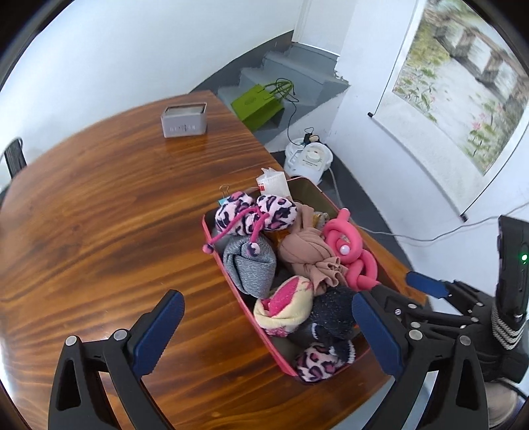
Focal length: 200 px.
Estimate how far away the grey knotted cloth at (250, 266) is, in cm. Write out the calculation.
Real size ≈ 4.8 cm
Edge pixels: (224, 266), (275, 266)
Size in the image = 275 - 224 = 51 px
Distance from the camera = focal length * real size / size in the image = 200 * 4.8 / 51 = 18.8 cm
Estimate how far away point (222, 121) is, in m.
0.488
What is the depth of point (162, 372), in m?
0.183
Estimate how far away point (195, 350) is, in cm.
20.8
